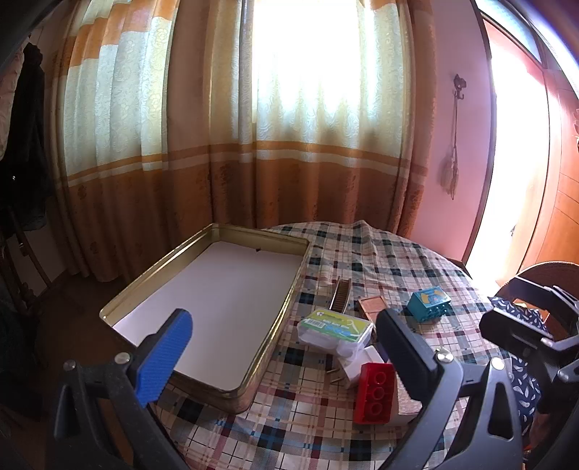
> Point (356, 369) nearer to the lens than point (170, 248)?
Yes.
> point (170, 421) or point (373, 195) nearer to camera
The closer one is point (170, 421).
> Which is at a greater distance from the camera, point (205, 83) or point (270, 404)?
The more distant is point (205, 83).
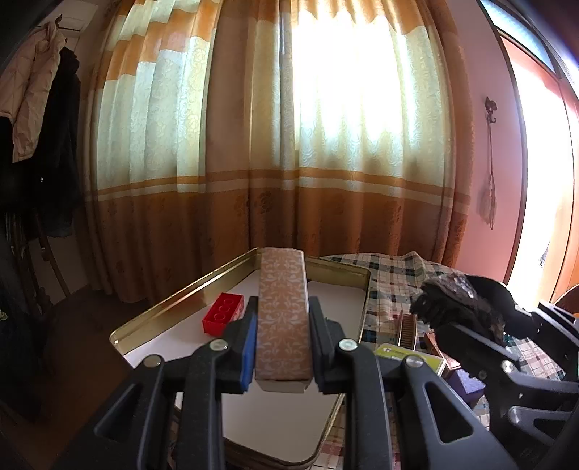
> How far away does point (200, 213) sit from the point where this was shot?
Its depth is about 781 millimeters.
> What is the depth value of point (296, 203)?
737 millimeters, roughly.
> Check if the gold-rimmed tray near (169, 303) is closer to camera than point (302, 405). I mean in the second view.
No.
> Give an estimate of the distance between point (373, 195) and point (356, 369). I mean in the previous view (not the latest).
Around 697 millimeters.
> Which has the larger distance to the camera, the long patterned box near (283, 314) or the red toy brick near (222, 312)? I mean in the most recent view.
It would be the red toy brick.
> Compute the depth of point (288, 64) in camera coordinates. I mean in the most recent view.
I'd say 575 millimeters.
